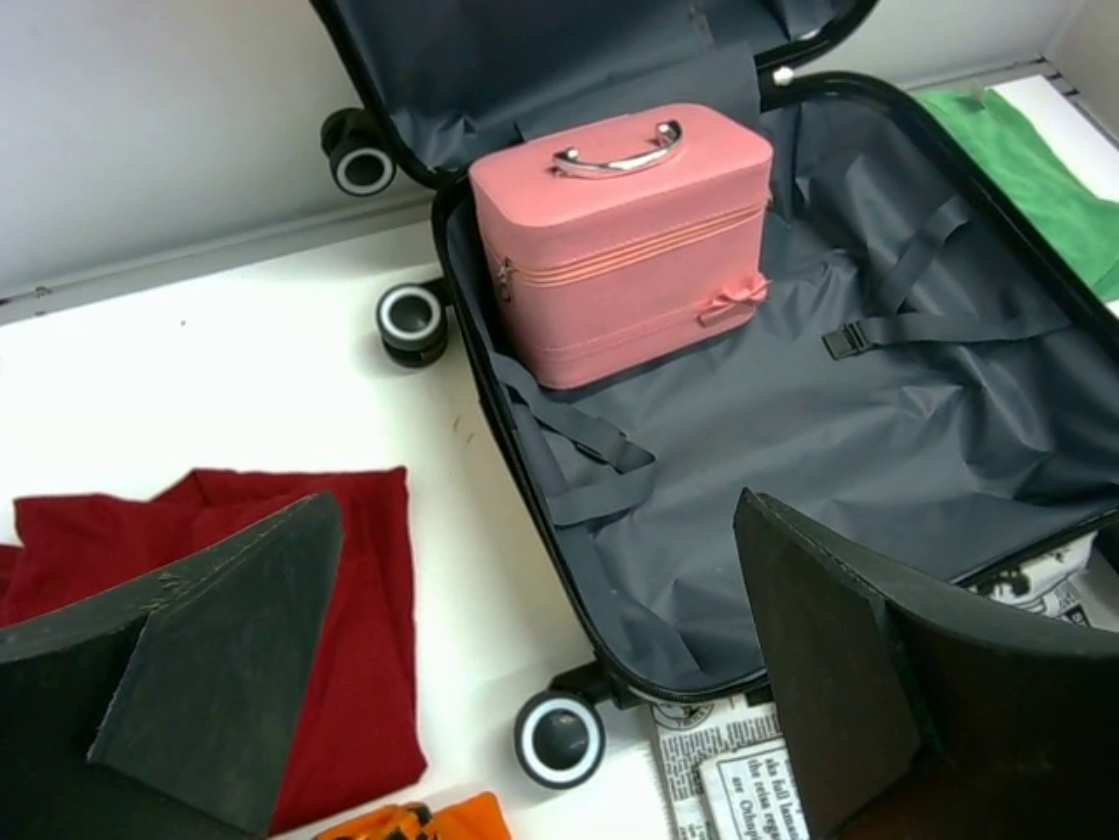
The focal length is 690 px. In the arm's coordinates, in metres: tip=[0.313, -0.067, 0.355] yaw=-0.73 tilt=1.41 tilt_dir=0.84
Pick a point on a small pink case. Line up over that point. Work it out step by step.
Small pink case: pixel (621, 237)
Spot straight below the gripper: (543, 710)
Error right in the image ≈ 0.050 m
Error up in the image ≈ 0.268 m
Image right, in the arm's axes = (cos(yaw), sin(yaw)) = (cos(-0.73), sin(-0.73)) = (0.745, -0.667)
Image up, in the arm's axes = (-sin(yaw), cos(yaw)) = (0.667, 0.745)
Move = error right * image right + error up * image up = 0.050 * (0.745, -0.667) + 0.268 * (0.667, 0.745) = (0.216, 0.166) m
New position = tip + move = (0.313, -0.067) + (0.216, 0.166) = (0.529, 0.099) m
Length of the move = sqrt(0.216^2 + 0.166^2) = 0.272 m
Lined up before moving (within 0.02 m)? 0.272 >= 0.02, so no
